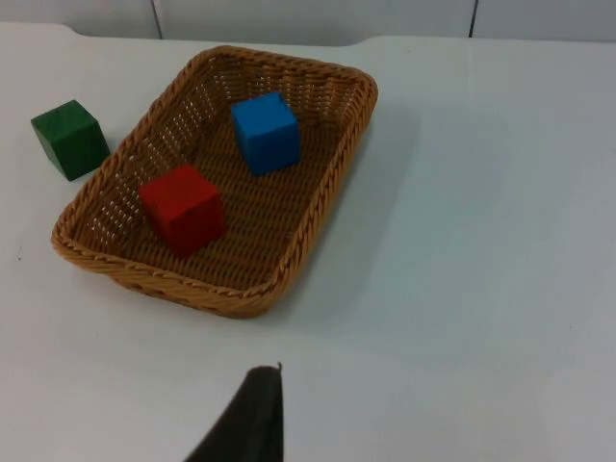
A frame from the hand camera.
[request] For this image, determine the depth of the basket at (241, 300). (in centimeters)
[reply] 40.5 cm
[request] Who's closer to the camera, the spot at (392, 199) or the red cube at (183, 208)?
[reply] the red cube at (183, 208)
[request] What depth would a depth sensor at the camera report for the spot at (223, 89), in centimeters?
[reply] 61.5 cm
